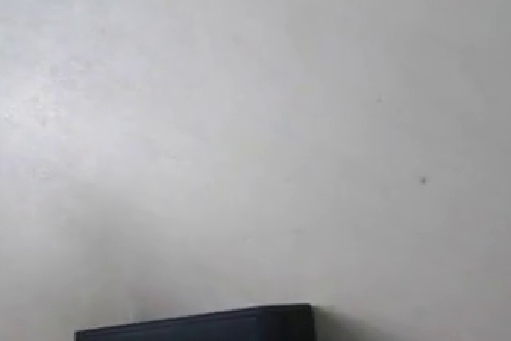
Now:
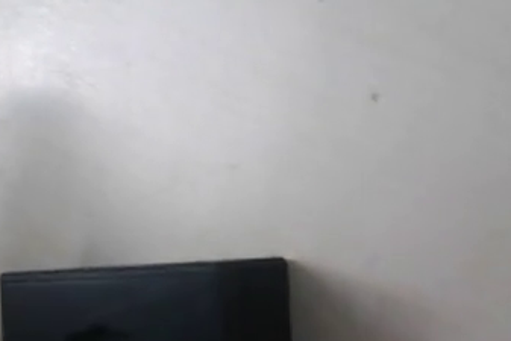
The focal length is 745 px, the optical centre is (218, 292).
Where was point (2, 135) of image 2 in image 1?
[64, 215]
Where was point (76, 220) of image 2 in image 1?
[131, 283]
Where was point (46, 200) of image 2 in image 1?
[104, 268]
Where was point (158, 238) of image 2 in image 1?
[204, 295]
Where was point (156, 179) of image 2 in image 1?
[201, 247]
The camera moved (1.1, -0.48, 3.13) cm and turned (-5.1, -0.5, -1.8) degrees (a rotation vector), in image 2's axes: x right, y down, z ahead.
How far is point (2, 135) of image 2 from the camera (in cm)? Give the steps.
Same point in image 1: (64, 215)
Lens distortion: small
With the camera's turn undone = (64, 215) rotated by (5.1, 0.5, 1.8) degrees = (72, 143)
Shift in x = 72 - 2 = 70 px
Pixels from centre = 72 - 218 = -146 px
Depth = (focal length · move right - pixels from centre · move ahead) / shift = (745 · 1.1 - (-146) · 3.13) / 70 = (819.5 - (-456.98)) / 70 = 1276.48 / 70 = 18.2 cm
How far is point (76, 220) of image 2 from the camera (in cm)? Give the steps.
Same point in image 1: (131, 283)
Lens distortion: small
With the camera's turn undone = (131, 283) rotated by (5.1, 0.5, 1.8) degrees = (139, 214)
Shift in x = 139 - 76 = 63 px
Pixels from centre = 139 - 218 = -79 px
Depth = (focal length · move right - pixels from centre · move ahead) / shift = (745 · 1.1 - (-79) · 3.13) / 63 = (819.5 - (-247.27)) / 63 = 1066.77 / 63 = 16.9 cm
